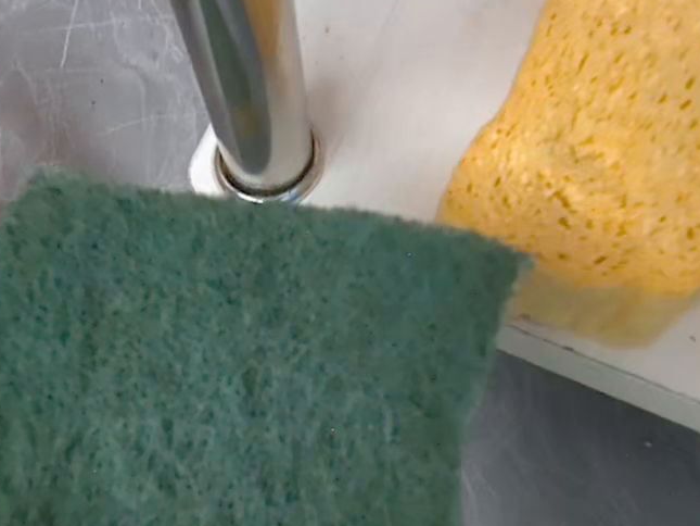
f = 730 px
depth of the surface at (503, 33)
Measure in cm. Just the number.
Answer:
22.0
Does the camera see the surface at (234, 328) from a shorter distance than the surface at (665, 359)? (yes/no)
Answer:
yes
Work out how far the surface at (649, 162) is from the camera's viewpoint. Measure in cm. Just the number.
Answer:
16.7
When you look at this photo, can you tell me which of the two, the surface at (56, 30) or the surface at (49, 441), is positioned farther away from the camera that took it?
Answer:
surface at (56, 30)
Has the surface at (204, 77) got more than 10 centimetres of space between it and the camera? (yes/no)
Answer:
yes
